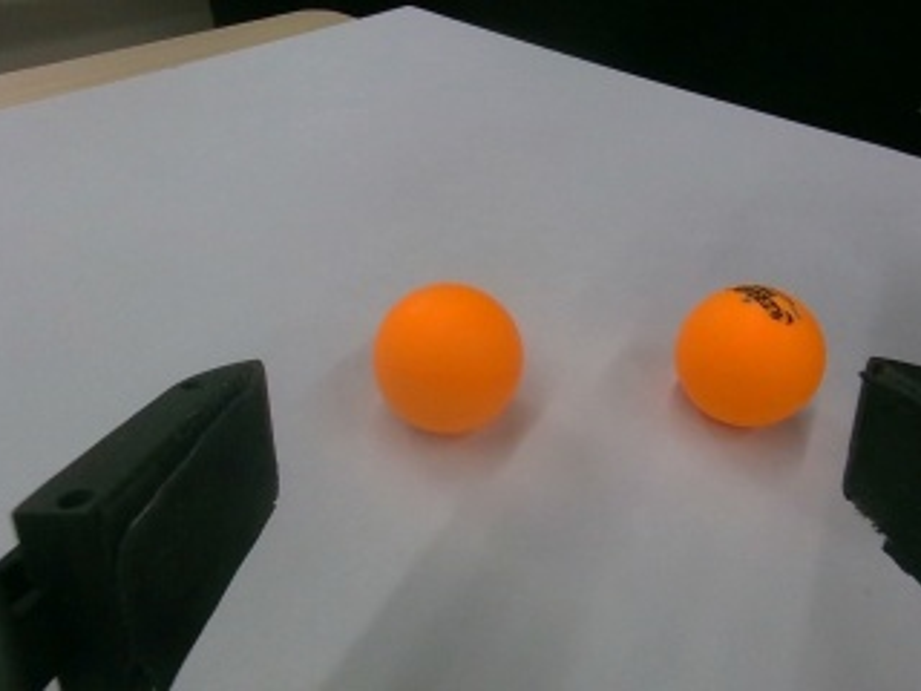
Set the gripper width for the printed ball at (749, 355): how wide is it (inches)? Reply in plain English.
Maybe 1.5 inches.
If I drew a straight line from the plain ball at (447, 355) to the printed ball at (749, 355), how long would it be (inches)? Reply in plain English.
Best guess: 3.1 inches.
